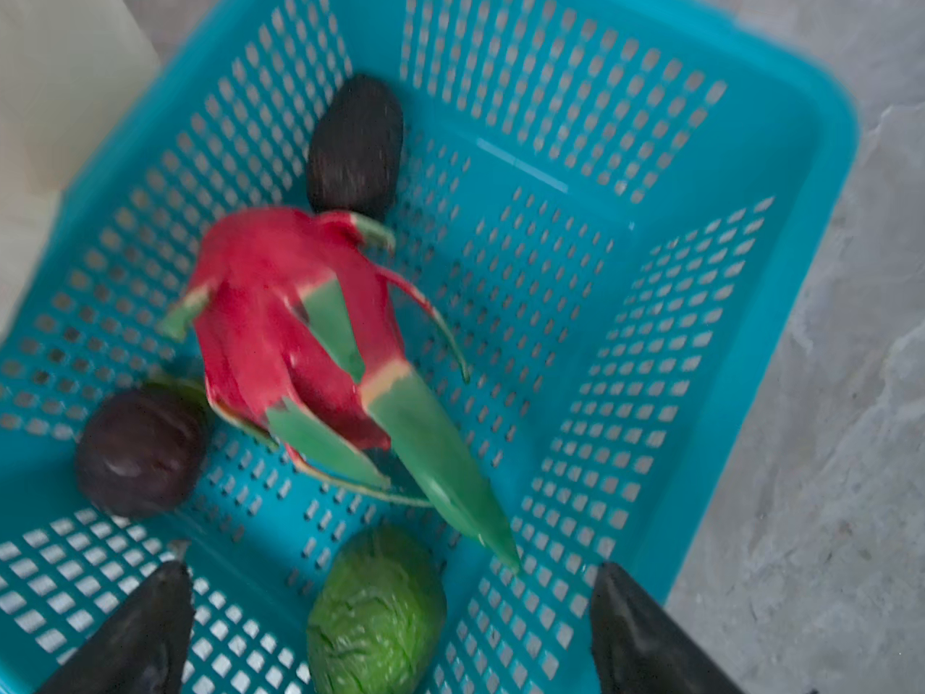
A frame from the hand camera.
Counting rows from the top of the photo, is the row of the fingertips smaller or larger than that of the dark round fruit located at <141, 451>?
larger

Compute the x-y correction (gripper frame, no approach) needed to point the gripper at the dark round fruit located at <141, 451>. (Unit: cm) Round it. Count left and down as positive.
[12, 7]

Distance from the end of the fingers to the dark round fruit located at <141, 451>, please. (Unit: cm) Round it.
17

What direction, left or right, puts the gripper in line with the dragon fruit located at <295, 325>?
left

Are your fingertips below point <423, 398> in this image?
yes

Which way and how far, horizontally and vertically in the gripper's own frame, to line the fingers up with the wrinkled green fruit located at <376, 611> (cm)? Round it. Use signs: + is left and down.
[1, 11]

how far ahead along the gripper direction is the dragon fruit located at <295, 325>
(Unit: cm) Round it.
10

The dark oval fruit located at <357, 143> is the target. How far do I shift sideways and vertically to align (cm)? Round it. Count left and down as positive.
[2, -4]

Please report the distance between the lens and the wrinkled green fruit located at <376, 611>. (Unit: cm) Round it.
20

